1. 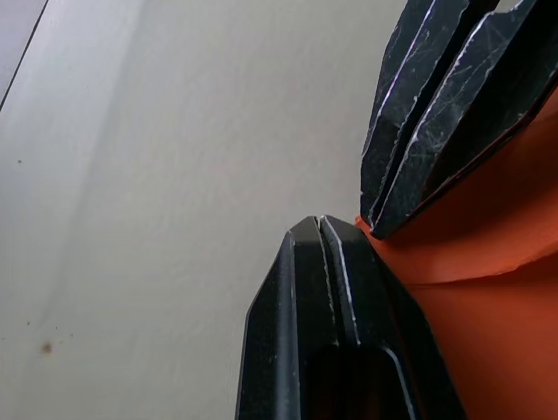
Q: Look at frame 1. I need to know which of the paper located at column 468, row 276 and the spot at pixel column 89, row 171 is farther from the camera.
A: the spot at pixel column 89, row 171
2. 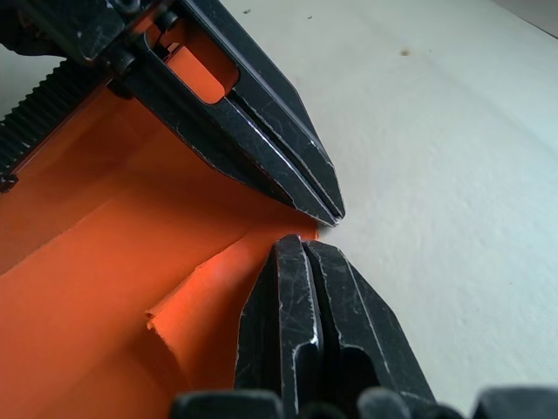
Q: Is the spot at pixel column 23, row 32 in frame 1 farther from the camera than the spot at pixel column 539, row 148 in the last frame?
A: yes
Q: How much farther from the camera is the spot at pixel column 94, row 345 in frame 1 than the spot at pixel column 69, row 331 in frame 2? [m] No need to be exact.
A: 0.02 m
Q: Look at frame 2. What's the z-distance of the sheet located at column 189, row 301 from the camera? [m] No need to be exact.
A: roughly 0.09 m
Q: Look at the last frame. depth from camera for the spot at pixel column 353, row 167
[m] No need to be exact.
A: roughly 0.11 m
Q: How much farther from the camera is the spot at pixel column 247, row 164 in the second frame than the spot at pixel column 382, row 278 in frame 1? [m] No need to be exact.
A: 0.02 m
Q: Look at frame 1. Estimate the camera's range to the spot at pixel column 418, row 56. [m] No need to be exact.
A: roughly 0.08 m
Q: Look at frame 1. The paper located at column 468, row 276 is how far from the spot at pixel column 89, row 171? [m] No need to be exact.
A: roughly 0.12 m
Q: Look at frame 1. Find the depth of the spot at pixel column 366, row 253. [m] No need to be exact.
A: roughly 0.07 m
